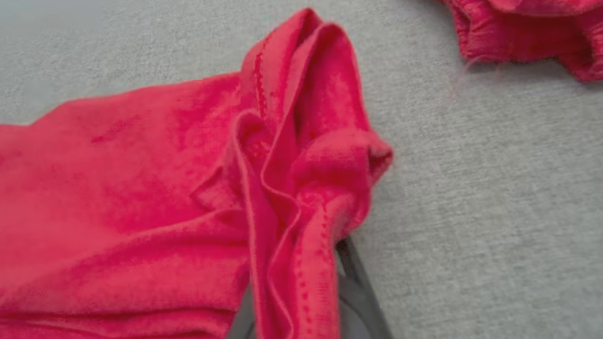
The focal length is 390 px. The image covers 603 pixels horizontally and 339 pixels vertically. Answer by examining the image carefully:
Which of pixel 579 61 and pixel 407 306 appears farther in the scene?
pixel 579 61

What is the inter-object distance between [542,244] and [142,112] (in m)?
0.138

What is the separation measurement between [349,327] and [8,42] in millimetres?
325

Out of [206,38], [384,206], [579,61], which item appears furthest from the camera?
[206,38]

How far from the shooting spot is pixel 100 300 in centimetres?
10.1

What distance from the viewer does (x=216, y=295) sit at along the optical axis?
9.8 cm

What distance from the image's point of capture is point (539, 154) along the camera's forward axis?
12.4 centimetres

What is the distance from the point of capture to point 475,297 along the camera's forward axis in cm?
10.0

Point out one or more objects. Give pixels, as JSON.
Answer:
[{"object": "garment", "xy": [296, 195]}]

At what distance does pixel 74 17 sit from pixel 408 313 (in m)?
0.305

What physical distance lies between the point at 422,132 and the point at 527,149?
0.034 m

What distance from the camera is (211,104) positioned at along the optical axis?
0.145 m

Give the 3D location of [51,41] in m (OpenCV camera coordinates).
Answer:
(-0.164, -0.083, 0.257)

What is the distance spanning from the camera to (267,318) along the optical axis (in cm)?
6.9

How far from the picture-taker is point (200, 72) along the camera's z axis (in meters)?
0.189

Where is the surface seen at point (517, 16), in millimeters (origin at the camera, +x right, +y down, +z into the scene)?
(74, -52, 135)

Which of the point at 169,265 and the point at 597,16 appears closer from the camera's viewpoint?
the point at 169,265

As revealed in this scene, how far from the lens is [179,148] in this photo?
136 millimetres
